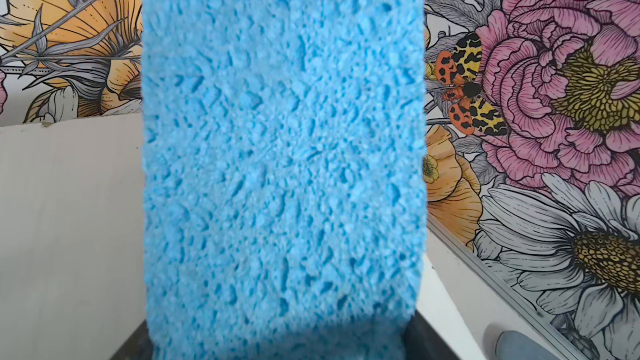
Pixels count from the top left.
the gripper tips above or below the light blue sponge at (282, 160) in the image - below
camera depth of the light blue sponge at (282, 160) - 8 cm
